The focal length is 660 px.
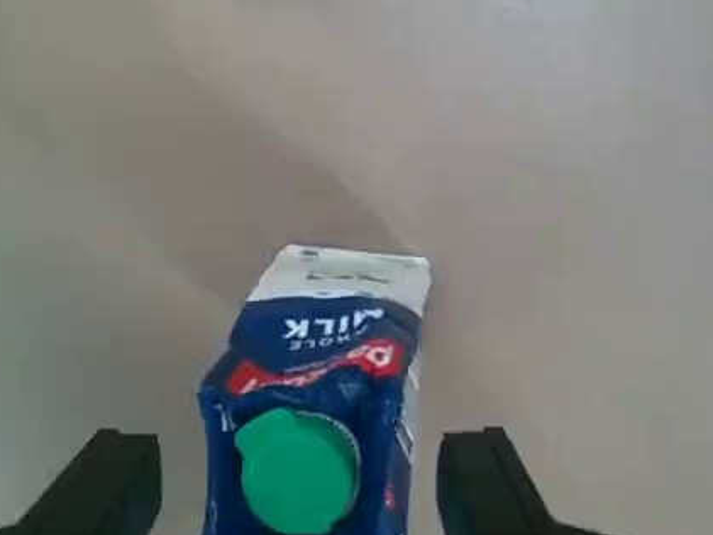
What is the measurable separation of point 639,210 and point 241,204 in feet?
0.688

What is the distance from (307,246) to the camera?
36.0cm

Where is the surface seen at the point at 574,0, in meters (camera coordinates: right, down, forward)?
(0.105, -0.129, 0.311)

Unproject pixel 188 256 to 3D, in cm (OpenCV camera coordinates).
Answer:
(-9.4, -0.6, 36.7)

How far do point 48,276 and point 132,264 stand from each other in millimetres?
53

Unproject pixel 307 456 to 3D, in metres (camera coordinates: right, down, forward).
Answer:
(-0.013, 0.051, 0.179)

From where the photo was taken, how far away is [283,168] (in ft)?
1.141

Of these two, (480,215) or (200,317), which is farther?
(200,317)

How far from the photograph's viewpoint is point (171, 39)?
1.088 feet

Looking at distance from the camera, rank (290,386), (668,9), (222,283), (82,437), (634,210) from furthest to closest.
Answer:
(82,437) > (222,283) > (634,210) > (668,9) > (290,386)

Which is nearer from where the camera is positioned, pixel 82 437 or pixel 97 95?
pixel 97 95

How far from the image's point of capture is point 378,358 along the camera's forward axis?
7.57 inches

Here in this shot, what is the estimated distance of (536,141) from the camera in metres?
0.333

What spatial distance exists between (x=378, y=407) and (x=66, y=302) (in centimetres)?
26.8

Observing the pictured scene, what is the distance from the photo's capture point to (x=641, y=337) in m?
0.360

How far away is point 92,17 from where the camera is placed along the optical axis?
33.1cm

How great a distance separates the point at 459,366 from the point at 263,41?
0.206 m

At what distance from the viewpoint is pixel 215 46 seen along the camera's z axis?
331 millimetres

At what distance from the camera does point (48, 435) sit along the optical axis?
413 millimetres

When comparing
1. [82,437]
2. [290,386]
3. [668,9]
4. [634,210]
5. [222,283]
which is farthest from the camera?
[82,437]

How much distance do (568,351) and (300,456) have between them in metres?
0.229

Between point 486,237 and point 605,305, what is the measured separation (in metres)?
0.075
